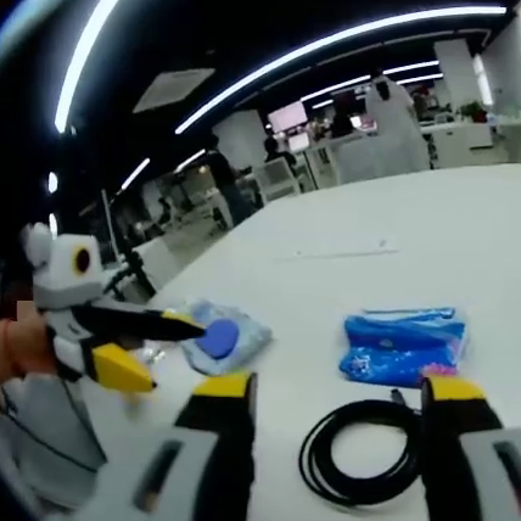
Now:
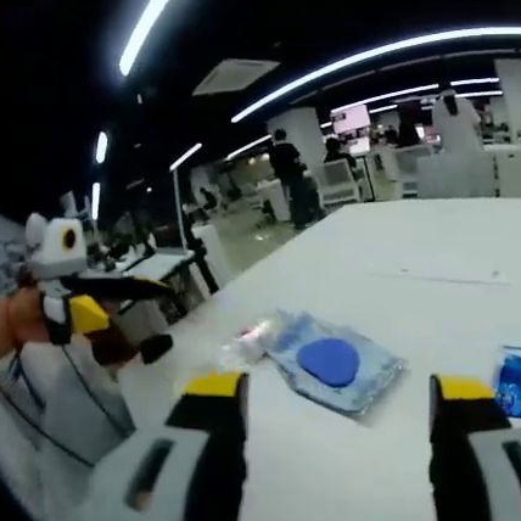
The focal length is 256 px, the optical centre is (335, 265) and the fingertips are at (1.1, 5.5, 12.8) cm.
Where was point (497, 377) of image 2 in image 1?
[344, 342]
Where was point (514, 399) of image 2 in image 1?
[366, 364]
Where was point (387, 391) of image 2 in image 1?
[253, 357]
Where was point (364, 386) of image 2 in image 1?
[234, 355]
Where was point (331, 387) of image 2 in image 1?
[214, 359]
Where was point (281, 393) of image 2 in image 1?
[182, 370]
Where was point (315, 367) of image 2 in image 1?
[206, 344]
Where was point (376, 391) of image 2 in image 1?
[242, 358]
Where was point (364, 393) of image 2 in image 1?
[232, 361]
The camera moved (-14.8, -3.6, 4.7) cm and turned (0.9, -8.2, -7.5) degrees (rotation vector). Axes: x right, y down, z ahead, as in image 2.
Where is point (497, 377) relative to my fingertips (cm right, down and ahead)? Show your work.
Same point in image 1: (344, 342)
Lens distortion: too large to triangulate
Depth: about 23.5 cm
Right of the camera: about 18.9 cm
Down from the camera: about 13.2 cm
From the fingertips = (right, down, depth) - fingertips = (18.9, 13.2, 23.5) - (1.1, 5.5, 12.8) = (17.8, 7.7, 10.7) cm
Between the fingers? no
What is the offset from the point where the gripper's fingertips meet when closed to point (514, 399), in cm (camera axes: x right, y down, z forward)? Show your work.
Same point in image 1: (366, 364)
Lens distortion: too large to triangulate
Depth: about 20.9 cm
Right of the camera: about 20.4 cm
Down from the camera: about 15.4 cm
From the fingertips = (right, down, depth) - fingertips = (20.4, 15.4, 20.9) - (1.1, 5.5, 12.8) = (19.3, 9.9, 8.1) cm
Between the fingers? no
